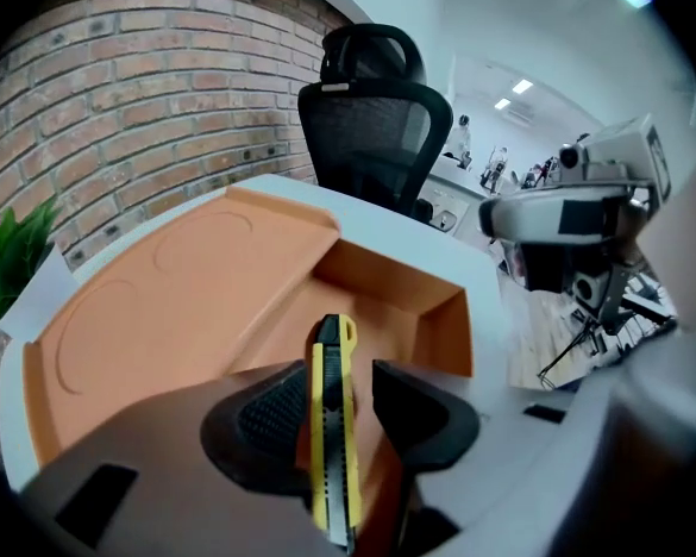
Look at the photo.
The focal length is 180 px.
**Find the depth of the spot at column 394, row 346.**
15.3 centimeters

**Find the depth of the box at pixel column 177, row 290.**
8.5 centimeters

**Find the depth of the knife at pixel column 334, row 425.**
8.8 centimeters

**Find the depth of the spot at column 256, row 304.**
9.3 centimeters

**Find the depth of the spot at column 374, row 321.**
16.7 centimeters

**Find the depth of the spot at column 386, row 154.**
42.4 centimeters

